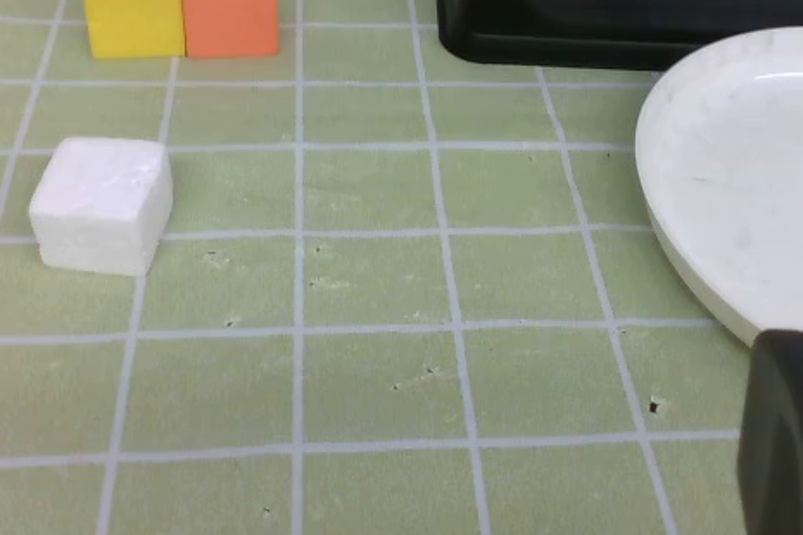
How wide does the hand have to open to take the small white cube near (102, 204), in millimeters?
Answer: roughly 43 millimeters
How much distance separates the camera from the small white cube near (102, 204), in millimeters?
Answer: roughly 319 millimeters
